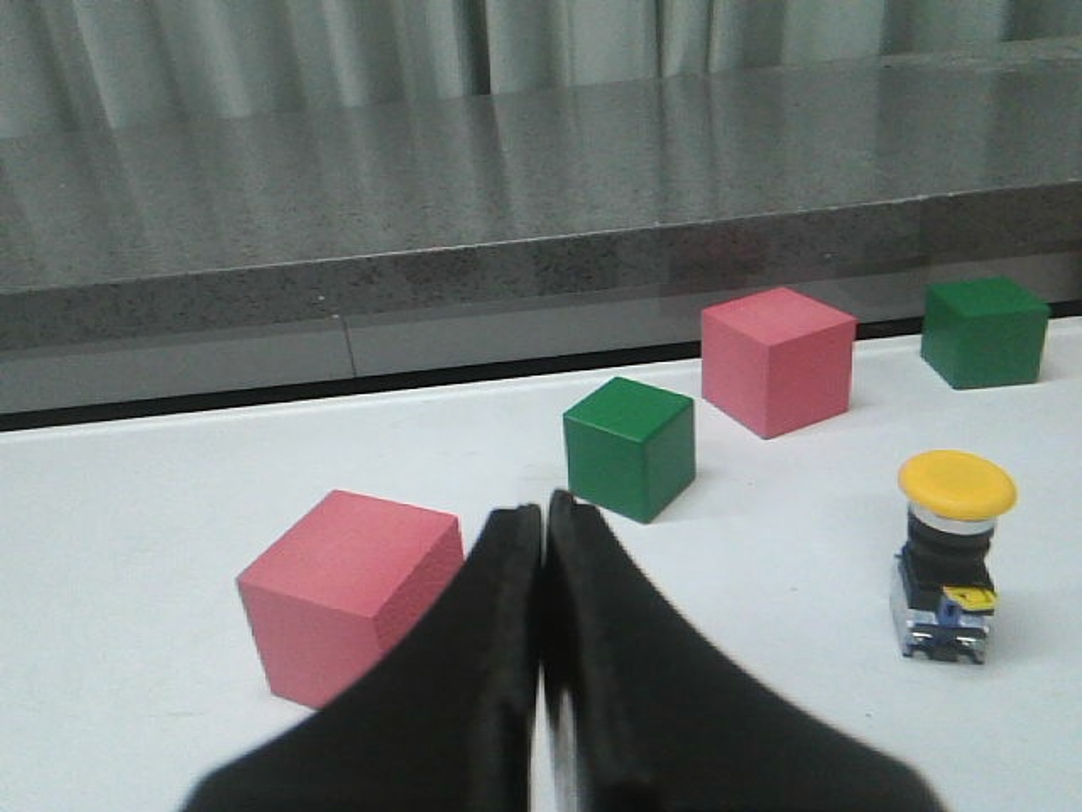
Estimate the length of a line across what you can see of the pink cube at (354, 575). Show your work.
Real size ≈ 8.1 cm
Opposite edges: (262, 659), (427, 509)
Apparent size = √((427 − 262)² + (659 − 509)²) = 223 px
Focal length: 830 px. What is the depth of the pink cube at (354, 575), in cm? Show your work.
Distance from the camera = focal length × real size / apparent size = 830 × 8.1 / 223 = 30.1 cm
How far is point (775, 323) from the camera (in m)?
0.456
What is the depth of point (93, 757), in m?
0.308
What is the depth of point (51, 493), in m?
0.472
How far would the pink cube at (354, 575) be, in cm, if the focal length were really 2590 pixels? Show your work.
Distance from the camera = focal length × real size / apparent size = 2590 × 8.1 / 223 = 94.1 cm
